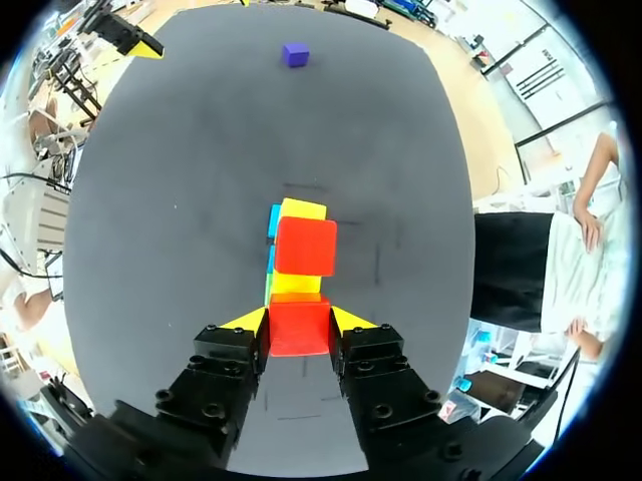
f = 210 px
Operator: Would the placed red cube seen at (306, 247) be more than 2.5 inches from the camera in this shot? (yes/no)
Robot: yes
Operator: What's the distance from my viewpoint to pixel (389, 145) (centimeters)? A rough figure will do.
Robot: 27 centimeters
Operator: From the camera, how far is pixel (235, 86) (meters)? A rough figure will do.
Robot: 0.23 meters
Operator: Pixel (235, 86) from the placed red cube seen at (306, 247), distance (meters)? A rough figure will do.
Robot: 0.27 meters
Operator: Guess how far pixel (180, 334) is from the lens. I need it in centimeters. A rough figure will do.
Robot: 19 centimeters
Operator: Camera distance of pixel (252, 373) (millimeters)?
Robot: 67 millimeters
